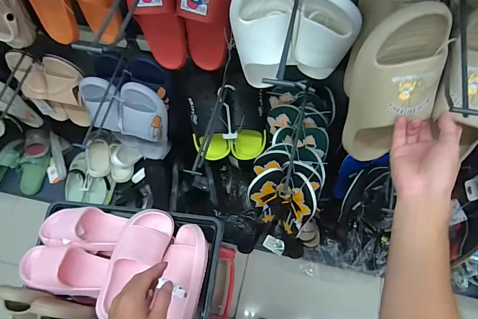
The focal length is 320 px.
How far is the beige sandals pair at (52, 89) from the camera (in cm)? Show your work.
Edges: (5, 53), (88, 125)
True size ≈ 35.5 cm
Size in the image = sqrt((88 - 5)^2 + (125 - 53)^2) = 110 px
Distance = focal length * true size / size in the image = 320 * 35.5 / 110 = 103.3 cm
